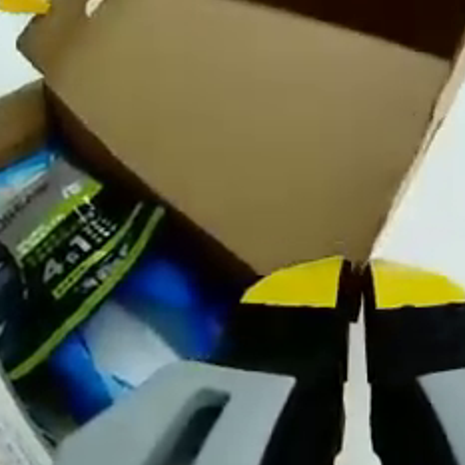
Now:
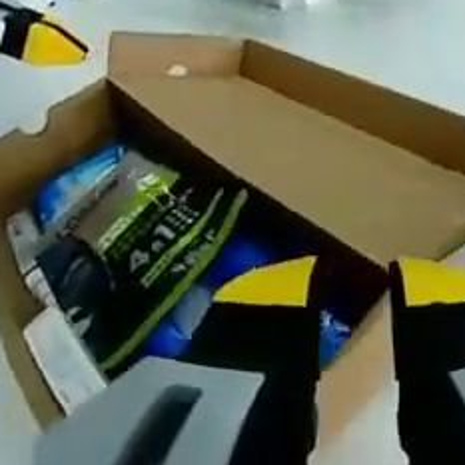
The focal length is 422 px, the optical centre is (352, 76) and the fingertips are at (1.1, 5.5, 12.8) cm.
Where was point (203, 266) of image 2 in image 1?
[114, 282]
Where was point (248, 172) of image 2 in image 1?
[166, 188]
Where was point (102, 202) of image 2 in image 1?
[28, 207]
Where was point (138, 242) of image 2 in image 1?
[55, 252]
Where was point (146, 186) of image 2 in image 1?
[70, 195]
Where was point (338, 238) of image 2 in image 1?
[246, 262]
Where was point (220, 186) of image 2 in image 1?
[139, 201]
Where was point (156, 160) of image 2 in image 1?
[83, 169]
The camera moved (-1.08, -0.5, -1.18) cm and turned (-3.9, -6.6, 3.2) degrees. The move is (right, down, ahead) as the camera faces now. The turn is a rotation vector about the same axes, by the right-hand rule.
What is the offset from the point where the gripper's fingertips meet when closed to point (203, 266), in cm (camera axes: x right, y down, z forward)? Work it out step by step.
Same point in image 1: (114, 282)
Lens distortion: too large to triangulate
Estimated depth: about 17.7 cm
Right of the camera: about -7.1 cm
Down from the camera: about 9.1 cm
Offset = (right, down, depth) - fingertips = (-7.1, 9.1, 17.7) - (1.1, 5.5, 12.8) = (-8.2, 3.6, 4.9) cm
Would closing now pinch that exact spot? no
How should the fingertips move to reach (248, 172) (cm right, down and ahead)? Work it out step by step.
Same point in image 1: (166, 188)
Lens distortion: too large to triangulate
Estimated depth: about 21.1 cm
Right of the camera: about -5.4 cm
Down from the camera: about 5.0 cm
Offset = (right, down, depth) - fingertips = (-5.4, 5.0, 21.1) - (1.1, 5.5, 12.8) = (-6.5, -0.5, 8.3) cm
Would closing now pinch that exact spot? no
